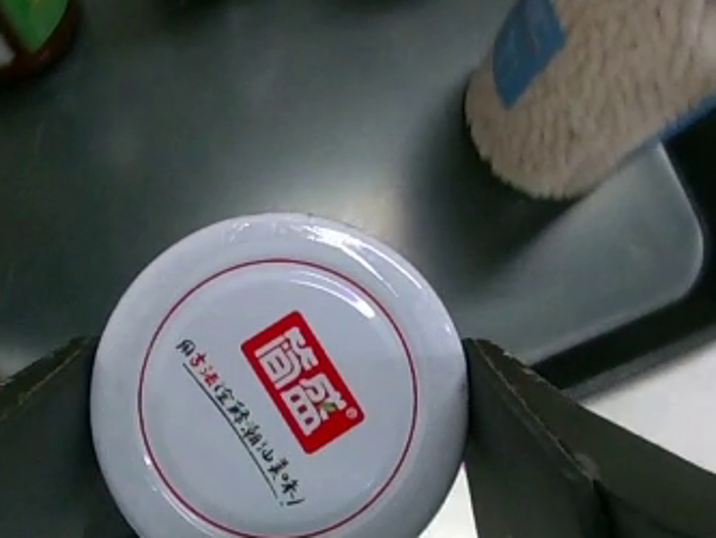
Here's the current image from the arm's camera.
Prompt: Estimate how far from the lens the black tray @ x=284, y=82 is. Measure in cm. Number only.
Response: 28.4

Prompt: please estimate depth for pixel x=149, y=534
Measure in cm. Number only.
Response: 12.6

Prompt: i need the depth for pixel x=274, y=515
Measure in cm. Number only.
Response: 12.4

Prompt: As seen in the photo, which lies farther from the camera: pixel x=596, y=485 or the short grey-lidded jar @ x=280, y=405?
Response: short grey-lidded jar @ x=280, y=405

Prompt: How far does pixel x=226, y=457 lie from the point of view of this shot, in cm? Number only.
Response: 12.5

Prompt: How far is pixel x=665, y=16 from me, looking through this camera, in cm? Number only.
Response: 17.1

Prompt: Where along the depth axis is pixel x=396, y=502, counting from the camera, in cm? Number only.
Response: 12.6

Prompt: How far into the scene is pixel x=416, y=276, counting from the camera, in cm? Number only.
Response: 13.2

